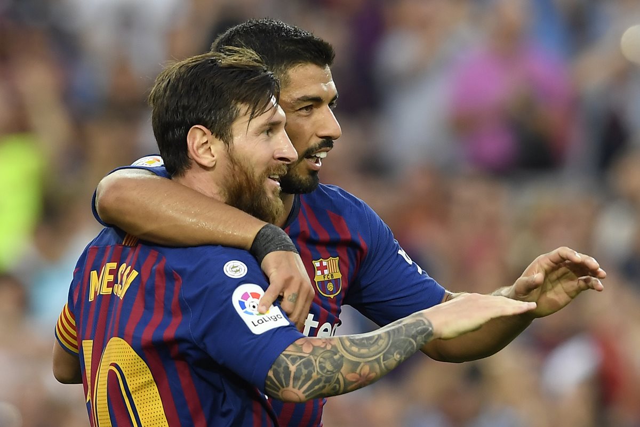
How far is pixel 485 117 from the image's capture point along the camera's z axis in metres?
16.9

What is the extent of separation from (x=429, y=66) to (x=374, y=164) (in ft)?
3.26

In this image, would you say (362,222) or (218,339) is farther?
(362,222)

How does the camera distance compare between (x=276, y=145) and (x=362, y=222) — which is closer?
(x=276, y=145)

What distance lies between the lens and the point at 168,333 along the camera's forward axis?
19.2 feet

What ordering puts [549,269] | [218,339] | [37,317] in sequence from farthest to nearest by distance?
[37,317] → [549,269] → [218,339]

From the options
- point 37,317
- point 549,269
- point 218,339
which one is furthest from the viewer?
point 37,317

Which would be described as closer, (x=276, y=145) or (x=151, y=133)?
(x=276, y=145)

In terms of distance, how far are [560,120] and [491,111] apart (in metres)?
0.58

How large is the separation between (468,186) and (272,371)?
10950 millimetres

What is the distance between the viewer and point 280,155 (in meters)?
6.44

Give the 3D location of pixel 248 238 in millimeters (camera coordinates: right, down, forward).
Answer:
(-221, 78, 6234)

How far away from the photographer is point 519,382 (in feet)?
45.4

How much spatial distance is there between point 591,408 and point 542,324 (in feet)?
3.57

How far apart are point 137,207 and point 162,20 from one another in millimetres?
12672

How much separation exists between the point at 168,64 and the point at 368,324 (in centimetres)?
819

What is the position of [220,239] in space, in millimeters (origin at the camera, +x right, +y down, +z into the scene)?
(-307, 80, 6168)

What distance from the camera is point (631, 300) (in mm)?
14258

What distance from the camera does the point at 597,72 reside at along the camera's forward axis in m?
16.9

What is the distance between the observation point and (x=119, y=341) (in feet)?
20.1

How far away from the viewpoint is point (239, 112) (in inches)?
248

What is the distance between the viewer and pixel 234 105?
6.29 m

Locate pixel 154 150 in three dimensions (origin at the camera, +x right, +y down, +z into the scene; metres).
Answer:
(-1.42, -0.54, 17.34)
